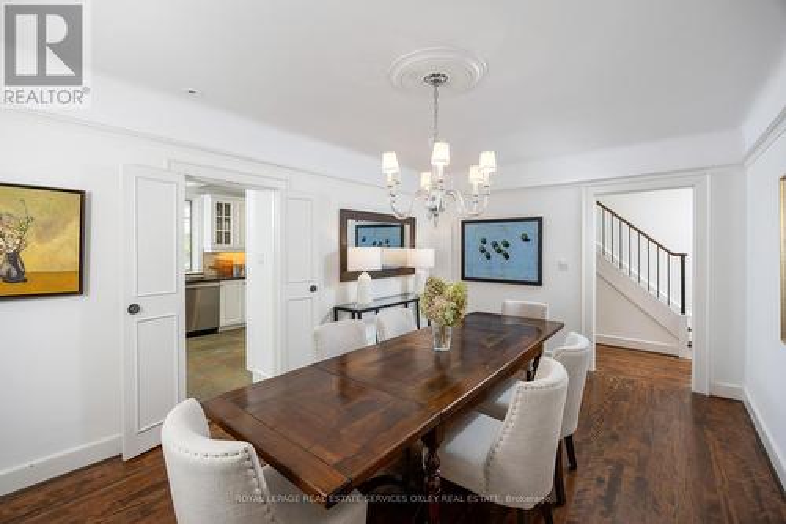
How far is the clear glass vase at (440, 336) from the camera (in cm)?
217.2
